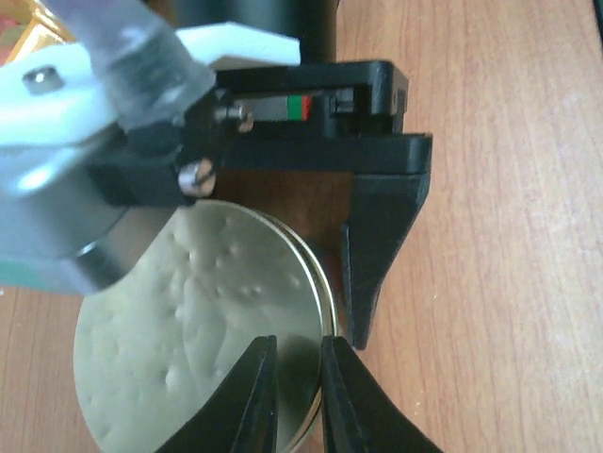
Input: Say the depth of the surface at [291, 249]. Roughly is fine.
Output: about 10 cm
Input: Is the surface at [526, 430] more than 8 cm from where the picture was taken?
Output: yes
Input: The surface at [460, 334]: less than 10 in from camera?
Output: yes
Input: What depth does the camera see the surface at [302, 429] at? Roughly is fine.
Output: about 9 cm
